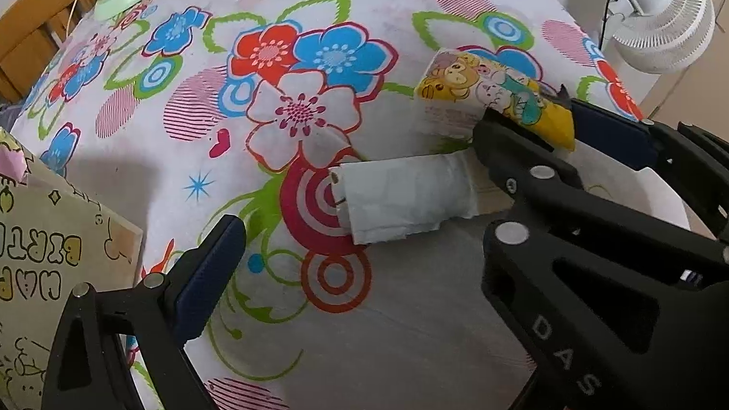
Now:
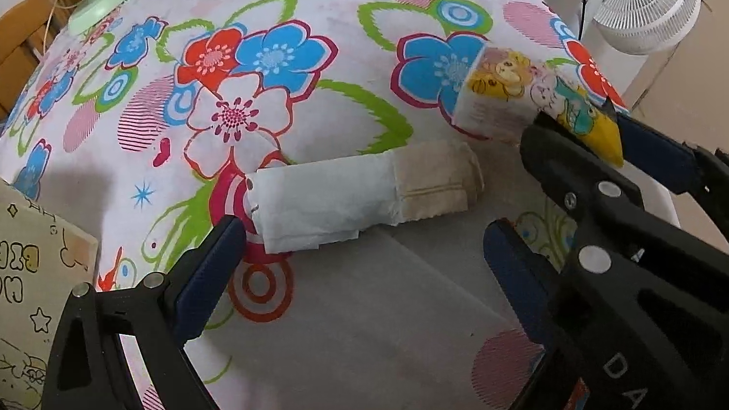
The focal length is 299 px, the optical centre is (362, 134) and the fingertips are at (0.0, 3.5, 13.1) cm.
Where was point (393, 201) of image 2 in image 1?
[467, 196]
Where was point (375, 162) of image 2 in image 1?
[448, 161]
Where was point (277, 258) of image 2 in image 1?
[355, 250]
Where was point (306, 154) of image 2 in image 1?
[378, 151]
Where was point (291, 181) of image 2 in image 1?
[375, 176]
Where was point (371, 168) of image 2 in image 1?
[446, 167]
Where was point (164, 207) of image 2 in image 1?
[225, 199]
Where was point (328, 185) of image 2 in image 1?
[409, 181]
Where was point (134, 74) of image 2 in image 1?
[179, 62]
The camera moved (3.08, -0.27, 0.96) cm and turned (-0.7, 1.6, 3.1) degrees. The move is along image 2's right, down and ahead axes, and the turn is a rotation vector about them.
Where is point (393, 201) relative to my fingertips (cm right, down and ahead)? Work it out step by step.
Match in image 1: (467, 196)
Lens distortion: too large to triangulate
Depth by eye ≈ 11.0 cm
Right of the camera = (x - centre x) * depth / focal length = (393 - 362) * 11.0 / 299 = 1.1 cm
Down from the camera = (y - centre y) * depth / focal length = (201 - 134) * 11.0 / 299 = 2.5 cm
Offset = (right, down, depth) - fingertips = (1.1, 2.5, 11.0) - (0.0, 3.5, 13.1) = (1.1, -1.0, -2.1) cm
Between the fingers? maybe
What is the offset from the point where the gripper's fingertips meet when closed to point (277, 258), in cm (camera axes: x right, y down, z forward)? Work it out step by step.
Match in image 1: (355, 250)
Lens distortion: too large to triangulate
Depth by eye ≈ 11.2 cm
Right of the camera ≈ -3.5 cm
Down from the camera ≈ 5.1 cm
Offset = (right, down, depth) - fingertips = (-3.5, 5.1, 11.2) - (0.0, 3.5, 13.1) = (-3.5, 1.6, -1.9) cm
Between the fingers? maybe
